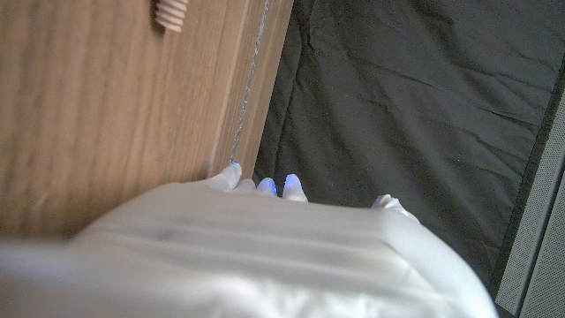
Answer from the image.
Check: point (418, 109) nearer than 23 centimetres to camera?
a: Yes
b: No
b
How far is point (177, 25) from me, looking through this camera?
a: 0.9 centimetres
b: 4.4 centimetres
c: 2.0 centimetres
d: 9.5 centimetres
d
Checking: how far is point (511, 87) from my camera right now?
a: 57.1 centimetres
b: 40.2 centimetres
c: 19.9 centimetres
d: 28.3 centimetres
a
From where this photo was taken, how far away is point (259, 39)?
a: 27.4 centimetres
b: 14.6 centimetres
a
From where this photo was taken, how far away is point (389, 91)?
a: 14.5 centimetres
b: 55.7 centimetres
c: 28.4 centimetres
b
